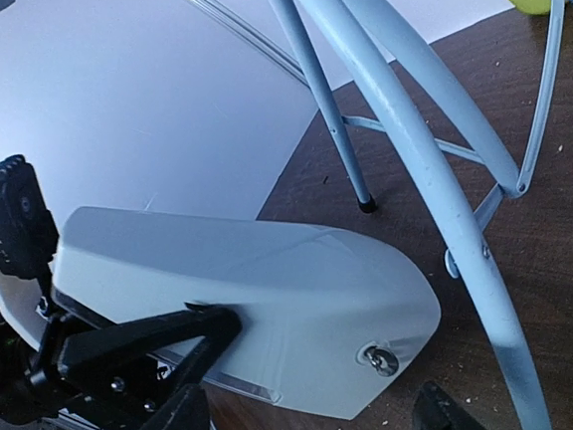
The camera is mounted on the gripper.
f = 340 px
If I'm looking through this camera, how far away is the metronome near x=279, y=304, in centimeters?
14.3 cm

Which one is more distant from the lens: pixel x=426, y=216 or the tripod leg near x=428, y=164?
pixel x=426, y=216

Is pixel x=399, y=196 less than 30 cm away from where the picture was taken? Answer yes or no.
no

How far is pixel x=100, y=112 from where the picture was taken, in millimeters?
626 mm

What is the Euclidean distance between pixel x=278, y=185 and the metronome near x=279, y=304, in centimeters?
58.8 cm

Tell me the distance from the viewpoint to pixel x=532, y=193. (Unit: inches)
8.7 in

